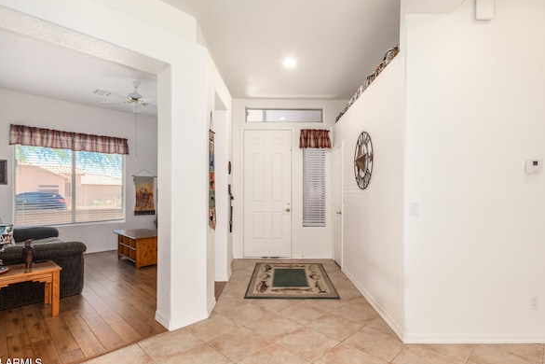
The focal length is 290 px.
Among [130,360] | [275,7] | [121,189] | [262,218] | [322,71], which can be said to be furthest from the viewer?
[121,189]

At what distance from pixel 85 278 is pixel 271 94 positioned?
4045mm

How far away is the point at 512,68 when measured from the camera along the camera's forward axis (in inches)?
92.6

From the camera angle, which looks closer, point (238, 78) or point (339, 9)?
point (339, 9)

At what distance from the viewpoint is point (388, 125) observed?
107 inches

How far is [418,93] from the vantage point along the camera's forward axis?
2.37 m

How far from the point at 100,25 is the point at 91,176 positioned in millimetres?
4555

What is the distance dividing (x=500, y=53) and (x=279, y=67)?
7.96ft

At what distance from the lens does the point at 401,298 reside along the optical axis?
8.06ft

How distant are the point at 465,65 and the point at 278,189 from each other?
3.44 metres

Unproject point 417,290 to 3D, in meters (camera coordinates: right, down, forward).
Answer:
(1.21, 0.90, 2.38)

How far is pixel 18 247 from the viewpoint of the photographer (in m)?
3.11

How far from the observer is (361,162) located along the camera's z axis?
3541 mm

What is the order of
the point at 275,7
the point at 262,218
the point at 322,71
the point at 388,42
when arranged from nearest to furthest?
the point at 275,7 < the point at 388,42 < the point at 322,71 < the point at 262,218

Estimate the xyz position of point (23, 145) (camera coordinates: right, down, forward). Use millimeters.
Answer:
(-4288, -635, 4976)

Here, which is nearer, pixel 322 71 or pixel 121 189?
pixel 322 71

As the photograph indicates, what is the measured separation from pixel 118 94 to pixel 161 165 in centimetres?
323

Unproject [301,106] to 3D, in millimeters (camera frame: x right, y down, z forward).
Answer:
(535, -1386, 5290)

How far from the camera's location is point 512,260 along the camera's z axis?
2354mm

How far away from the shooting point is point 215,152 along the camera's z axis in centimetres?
404

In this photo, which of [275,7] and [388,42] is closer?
[275,7]

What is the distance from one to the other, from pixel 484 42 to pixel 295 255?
4.06 meters

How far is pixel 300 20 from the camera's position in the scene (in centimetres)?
283
